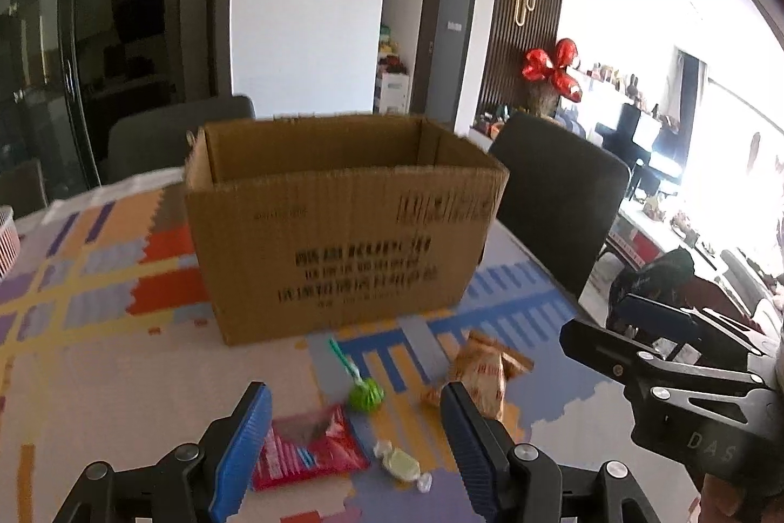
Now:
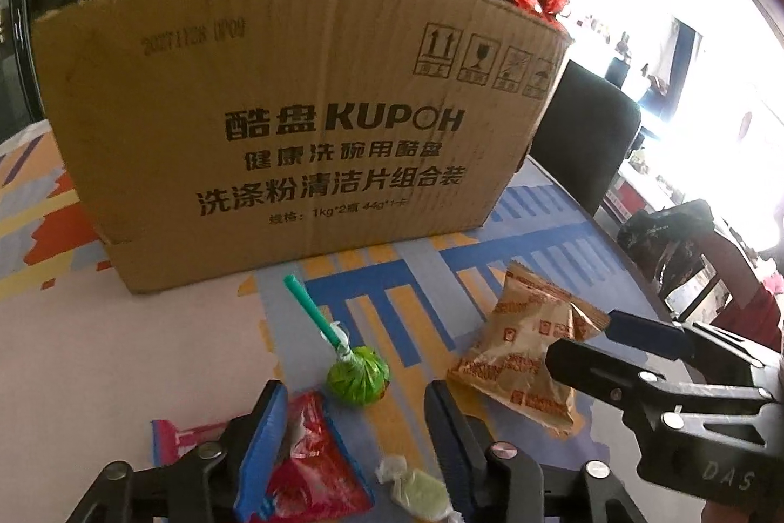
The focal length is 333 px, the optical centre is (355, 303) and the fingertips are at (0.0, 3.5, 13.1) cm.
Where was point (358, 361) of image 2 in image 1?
[365, 386]
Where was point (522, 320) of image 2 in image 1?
[468, 365]
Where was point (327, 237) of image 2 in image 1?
[351, 314]
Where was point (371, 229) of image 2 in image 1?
[379, 309]
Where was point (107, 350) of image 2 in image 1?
[208, 379]
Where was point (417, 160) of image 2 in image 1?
[404, 268]
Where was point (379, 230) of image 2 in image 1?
[385, 309]
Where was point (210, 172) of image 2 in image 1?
[285, 281]
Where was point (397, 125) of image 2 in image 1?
[389, 251]
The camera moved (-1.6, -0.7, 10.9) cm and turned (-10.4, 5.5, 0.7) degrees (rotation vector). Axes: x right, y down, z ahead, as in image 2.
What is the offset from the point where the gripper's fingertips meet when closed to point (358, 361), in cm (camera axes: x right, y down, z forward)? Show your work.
Same point in image 1: (365, 386)
Lens distortion: small
With the camera's turn undone = (365, 386) rotated by (10.4, -5.5, -0.7) degrees = (334, 324)
Shift in y = 324 − 361 = -37 px
Pixels from centre = 324 − 303 = 21 px
Depth = (focal length × move down − pixels from centre × move ahead) / shift = (333 × (-0.7) − 21 × 10.9) / (-37) = (-233.1 − 228.9) / (-37) = -462 / (-37) = 12.5 cm
Right of the camera = (x − centre x) × depth / focal length = (358 − 355) × 12.5 / 333 = 0.1 cm
Down from the camera = (y − centre y) × depth / focal length = (361 − 303) × 12.5 / 333 = 2.2 cm
Offset = (right, down, depth) − fingertips = (0.1, 2.2, 12.5) − (0.0, 3.5, 13.1) = (0.1, -1.3, -0.6) cm
Would the fingertips close on that exact spot? maybe
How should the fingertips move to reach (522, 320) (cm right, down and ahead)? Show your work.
Same point in image 1: (468, 365)
Lens distortion: large, but it mostly cancels out here
With the camera's turn undone = (468, 365) rotated by (10.4, -5.5, -0.7) degrees = (432, 302)
Shift in x = 432 − 522 = -90 px
Pixels from centre = 432 − 355 = 77 px
Depth = (focal length × move right − pixels from centre × move ahead) / shift = (333 × (-1.6) − 77 × 10.9) / (-90) = (-532.8 − 839.3) / (-90) = -1372.1 / (-90) = 15.2 cm
Right of the camera ≈ 8.4 cm
Down from the camera ≈ 0.9 cm
Offset = (right, down, depth) − fingertips = (8.4, 0.9, 15.2) − (0.0, 3.5, 13.1) = (8.4, -2.6, 2.1) cm
Would the fingertips close on that exact spot? no
